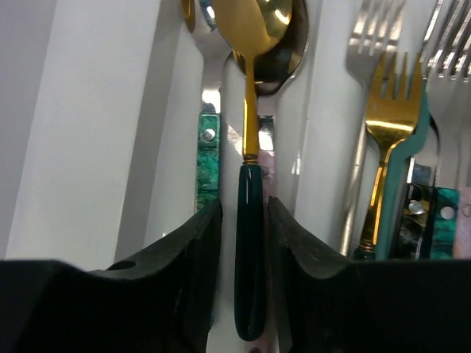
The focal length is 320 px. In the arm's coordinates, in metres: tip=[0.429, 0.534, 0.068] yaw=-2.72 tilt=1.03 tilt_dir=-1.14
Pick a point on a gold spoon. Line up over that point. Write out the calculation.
Gold spoon: pixel (251, 3)
Where the gripper would land: (244, 205)
Gap right in the picture ≈ 0.004 m
Gap up in the picture ≈ 0.091 m
Picture right, in the arm's axes = (cos(yaw), sin(yaw)) = (cos(-2.72), sin(-2.72)) = (-0.912, -0.409)
Picture up, in the arm's axes = (-sin(yaw), cos(yaw)) = (0.409, -0.912)
Move = gap right × picture right + gap up × picture up = 0.004 × (-0.912, -0.409) + 0.091 × (0.409, -0.912) = (0.034, -0.085) m
Target = tip + move = (0.429, 0.534) + (0.034, -0.085) = (0.463, 0.449) m
Distance to move = √(0.034² + (-0.085)²) = 0.092 m
Already lined up (within 0.02 m)? 0.092 ≥ 0.02, so no
